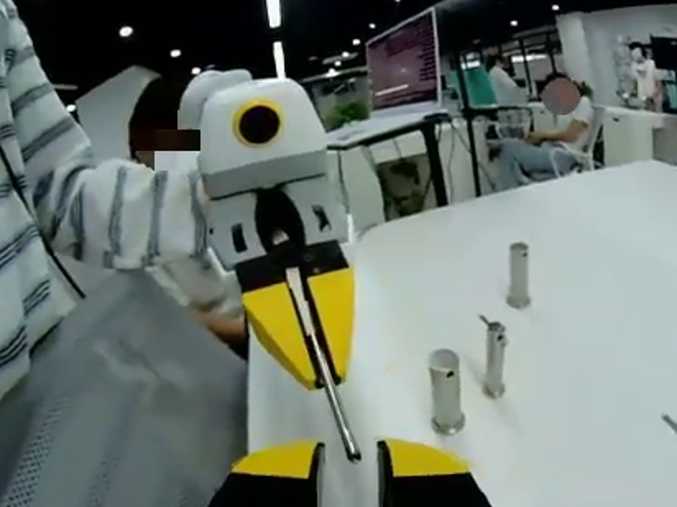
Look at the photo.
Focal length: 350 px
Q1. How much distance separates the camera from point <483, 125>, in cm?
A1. 206 centimeters

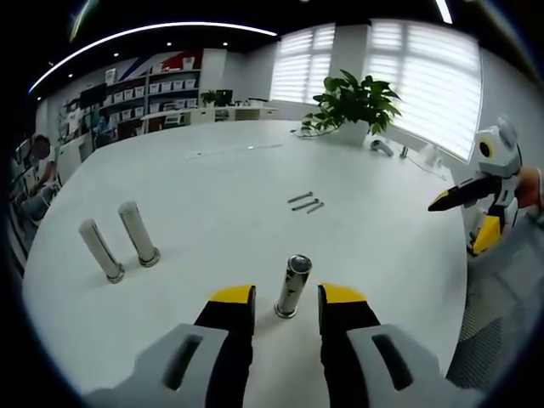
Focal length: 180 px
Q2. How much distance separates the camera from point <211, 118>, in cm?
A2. 245 centimeters

